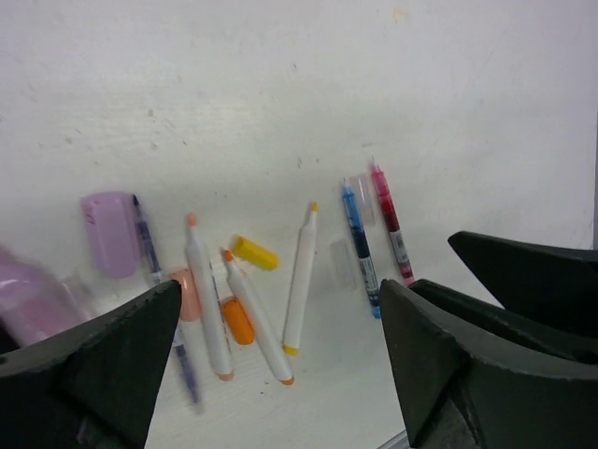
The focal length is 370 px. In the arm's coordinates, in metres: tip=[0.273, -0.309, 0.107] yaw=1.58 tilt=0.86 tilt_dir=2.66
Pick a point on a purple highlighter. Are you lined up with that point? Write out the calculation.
Purple highlighter: at (108, 215)
Going straight down, the gripper lands at: (215, 250)
Error right in the picture ≈ -0.060 m
Error up in the picture ≈ 0.025 m
Picture right, in the arm's axes = (cos(yaw), sin(yaw)) = (cos(1.58), sin(1.58)) = (-0.009, 1.000)
Picture up, in the arm's axes = (-sin(yaw), cos(yaw)) = (-1.000, -0.009)
Move = error right · picture right + error up · picture up = -0.060 · (-0.009, 1.000) + 0.025 · (-1.000, -0.009) = (-0.024, -0.060) m
New position = tip + move = (0.273, -0.309) + (-0.024, -0.060) = (0.249, -0.369) m
Length of the move = √((-0.024)² + (-0.060)²) = 0.065 m
Lined up (within 0.02 m)? 0.065 ≥ 0.02, so no
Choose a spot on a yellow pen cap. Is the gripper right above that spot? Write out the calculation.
Yellow pen cap: at (246, 250)
Going straight down, the gripper lands at: (215, 250)
Error right in the picture ≈ 0.019 m
Error up in the picture ≈ -0.001 m
Picture right, in the arm's axes = (cos(yaw), sin(yaw)) = (cos(1.58), sin(1.58)) = (-0.009, 1.000)
Picture up, in the arm's axes = (-sin(yaw), cos(yaw)) = (-1.000, -0.009)
Move = error right · picture right + error up · picture up = 0.019 · (-0.009, 1.000) + (-0.001) · (-1.000, -0.009) = (0.001, 0.019) m
New position = tip + move = (0.273, -0.309) + (0.001, 0.019) = (0.274, -0.290) m
Length of the move = √(0.001² + 0.019²) = 0.019 m
Lined up (within 0.02 m)? 0.019 < 0.02, so yes
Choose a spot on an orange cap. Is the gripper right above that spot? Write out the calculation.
Orange cap: at (190, 304)
Going straight down, the gripper lands at: (215, 250)
Error right in the picture ≈ -0.018 m
Error up in the picture ≈ -0.032 m
Picture right, in the arm's axes = (cos(yaw), sin(yaw)) = (cos(1.58), sin(1.58)) = (-0.009, 1.000)
Picture up, in the arm's axes = (-sin(yaw), cos(yaw)) = (-1.000, -0.009)
Move = error right · picture right + error up · picture up = -0.018 · (-0.009, 1.000) + (-0.032) · (-1.000, -0.009) = (0.032, -0.018) m
New position = tip + move = (0.273, -0.309) + (0.032, -0.018) = (0.305, -0.327) m
Length of the move = √(0.032² + (-0.018)²) = 0.037 m
Lined up (within 0.02 m)? 0.037 ≥ 0.02, so no
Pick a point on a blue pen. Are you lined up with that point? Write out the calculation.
Blue pen: at (358, 233)
Going straight down, the gripper lands at: (215, 250)
Error right in the picture ≈ 0.112 m
Error up in the picture ≈ 0.004 m
Picture right, in the arm's axes = (cos(yaw), sin(yaw)) = (cos(1.58), sin(1.58)) = (-0.009, 1.000)
Picture up, in the arm's axes = (-sin(yaw), cos(yaw)) = (-1.000, -0.009)
Move = error right · picture right + error up · picture up = 0.112 · (-0.009, 1.000) + 0.004 · (-1.000, -0.009) = (-0.005, 0.112) m
New position = tip + move = (0.273, -0.309) + (-0.005, 0.112) = (0.268, -0.197) m
Length of the move = √((-0.005)² + 0.112²) = 0.112 m
Lined up (within 0.02 m)? 0.112 ≥ 0.02, so no
